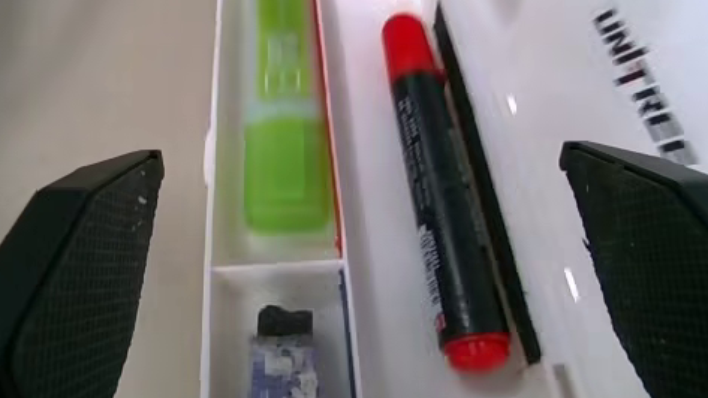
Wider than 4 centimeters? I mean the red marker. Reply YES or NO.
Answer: NO
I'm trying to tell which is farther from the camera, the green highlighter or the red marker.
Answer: The green highlighter
